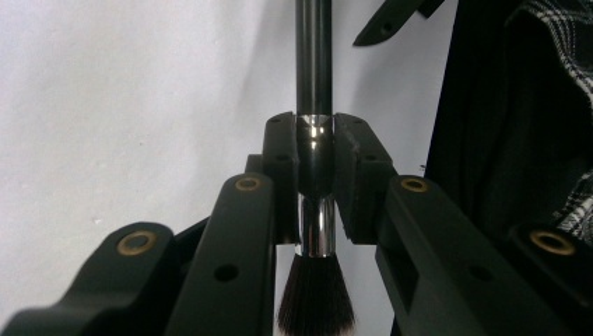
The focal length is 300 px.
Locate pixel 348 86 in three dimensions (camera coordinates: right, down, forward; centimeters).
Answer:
(2.9, -4.4, 16.5)

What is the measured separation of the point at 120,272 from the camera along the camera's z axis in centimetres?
5.4

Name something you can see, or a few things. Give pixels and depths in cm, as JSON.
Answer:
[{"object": "black-handled brush", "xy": [312, 56], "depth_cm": 9.4}]

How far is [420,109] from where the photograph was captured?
0.170 meters

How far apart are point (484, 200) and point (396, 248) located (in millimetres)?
136

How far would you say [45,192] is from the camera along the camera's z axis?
14.1 cm

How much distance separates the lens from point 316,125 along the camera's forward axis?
9.9 centimetres

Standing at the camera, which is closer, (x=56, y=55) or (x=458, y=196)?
(x=56, y=55)

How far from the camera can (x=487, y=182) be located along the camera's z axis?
18.1 centimetres

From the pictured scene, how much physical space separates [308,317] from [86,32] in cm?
16.6

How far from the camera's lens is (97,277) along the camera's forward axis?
0.172 ft

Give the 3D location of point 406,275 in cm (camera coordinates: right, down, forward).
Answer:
(2.7, 2.6, 7.4)

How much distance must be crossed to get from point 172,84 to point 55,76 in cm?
5.5

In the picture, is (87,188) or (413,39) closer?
(87,188)

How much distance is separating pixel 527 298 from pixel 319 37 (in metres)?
0.081

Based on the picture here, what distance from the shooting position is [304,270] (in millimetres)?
99

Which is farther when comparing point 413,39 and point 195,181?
point 413,39

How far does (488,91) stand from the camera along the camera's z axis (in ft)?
0.593
